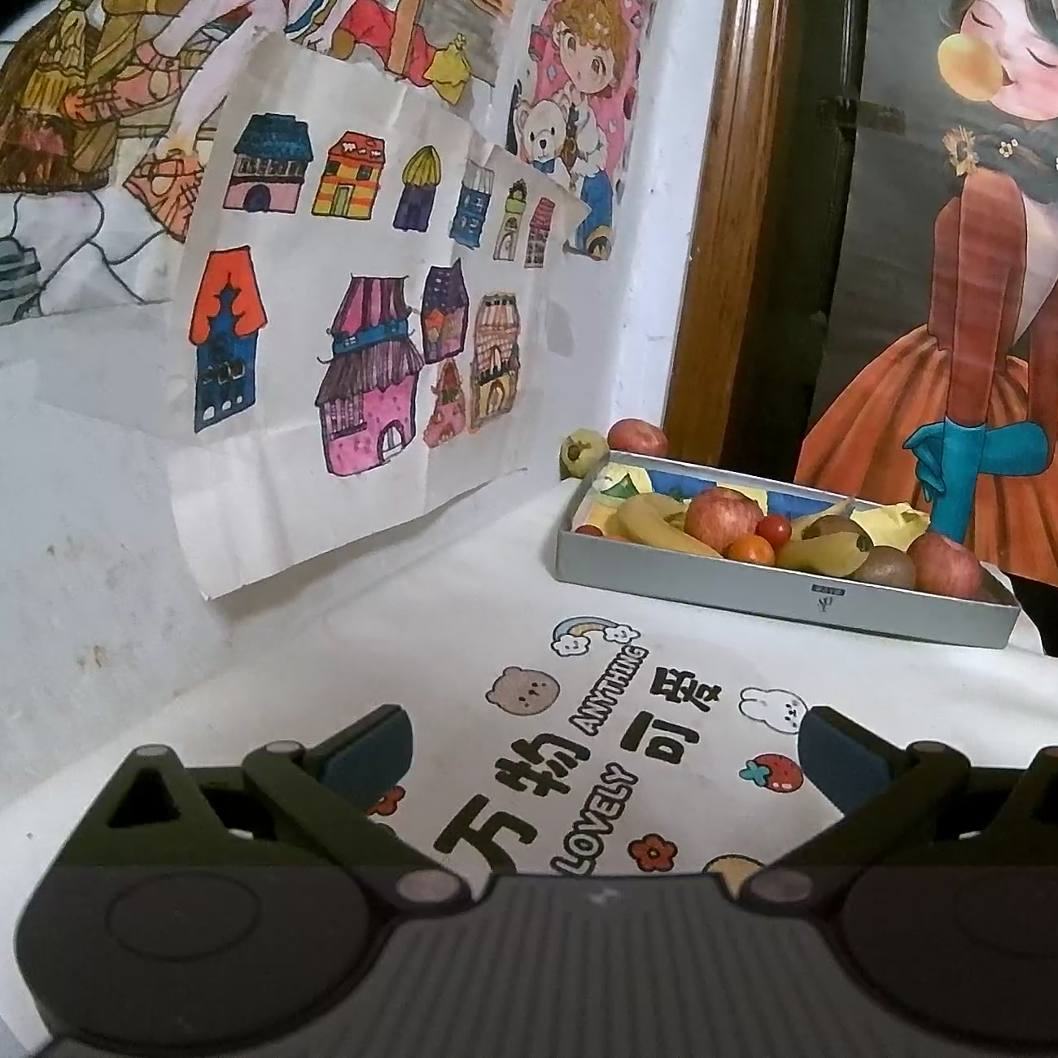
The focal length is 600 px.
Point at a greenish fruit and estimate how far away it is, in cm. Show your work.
Location: (580, 450)
Opposite edges: (560, 471), (600, 434)
Size in pixels = √((600 - 560)² + (471 - 434)²) = 54 px
Actual size ≈ 5.8 cm
Depth = focal length · actual size / size in pixels = 600 · 5.8 / 54 = 64.4 cm
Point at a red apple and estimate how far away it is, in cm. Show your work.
Location: (639, 438)
Opposite edges: (608, 432), (667, 440)
Size in pixels = √((667 - 608)² + (440 - 432)²) = 60 px
Actual size ≈ 6.8 cm
Depth = focal length · actual size / size in pixels = 600 · 6.8 / 60 = 68.0 cm
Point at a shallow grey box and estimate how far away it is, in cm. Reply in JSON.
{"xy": [780, 591], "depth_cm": 38.8}
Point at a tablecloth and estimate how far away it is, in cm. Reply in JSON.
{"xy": [601, 749], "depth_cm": 26.1}
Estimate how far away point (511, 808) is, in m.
0.220
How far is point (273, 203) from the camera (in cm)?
20.4
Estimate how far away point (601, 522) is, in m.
0.517
